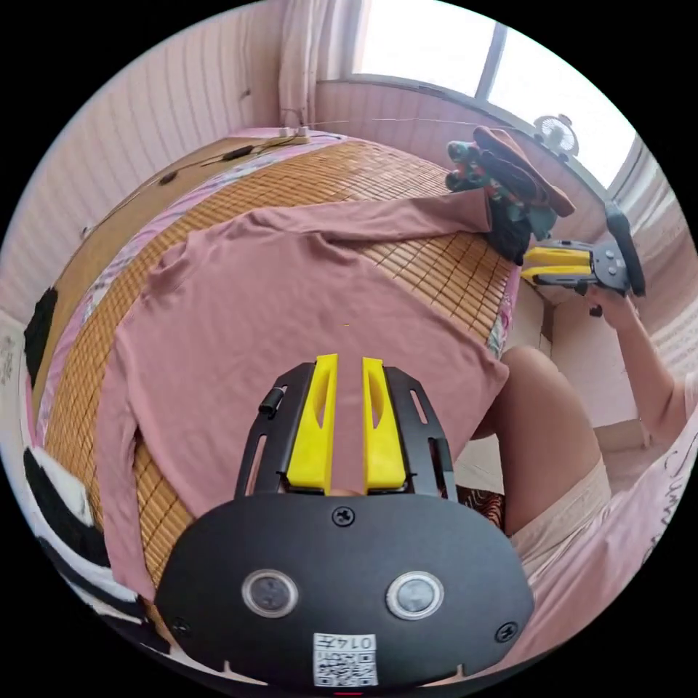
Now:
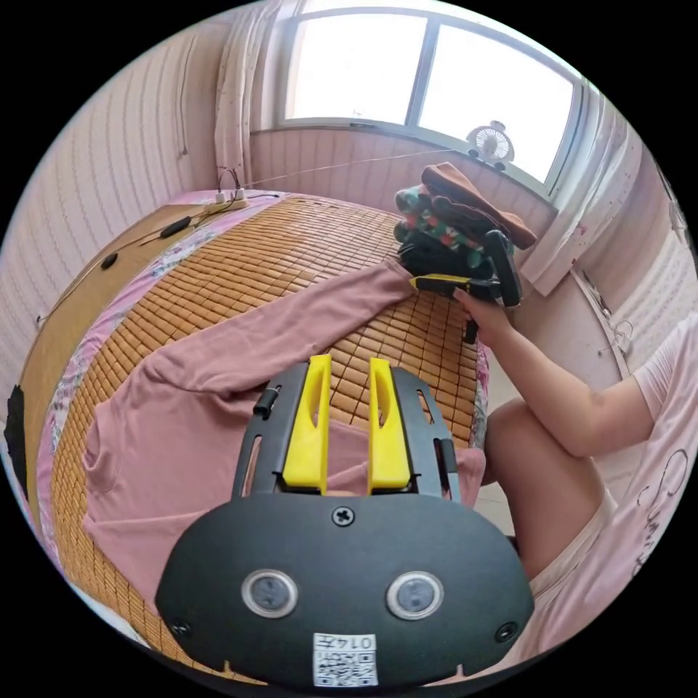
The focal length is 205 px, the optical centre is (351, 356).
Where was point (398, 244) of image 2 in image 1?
[448, 191]
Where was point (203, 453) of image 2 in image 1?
[233, 308]
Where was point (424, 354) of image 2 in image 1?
[452, 275]
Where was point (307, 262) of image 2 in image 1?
[359, 189]
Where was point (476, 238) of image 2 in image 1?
[518, 195]
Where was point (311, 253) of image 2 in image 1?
[365, 183]
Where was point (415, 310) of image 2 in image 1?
[451, 243]
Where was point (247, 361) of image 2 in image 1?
[293, 245]
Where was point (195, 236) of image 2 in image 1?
[257, 161]
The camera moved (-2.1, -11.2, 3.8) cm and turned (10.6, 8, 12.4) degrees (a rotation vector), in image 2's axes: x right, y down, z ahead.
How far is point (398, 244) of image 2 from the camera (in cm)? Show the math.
In image 1: (448, 191)
Lens distortion: too large to triangulate
Estimated depth ≈ 55.5 cm
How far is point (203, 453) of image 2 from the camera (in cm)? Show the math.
In image 1: (233, 308)
Lens distortion: too large to triangulate
Estimated depth ≈ 22.1 cm
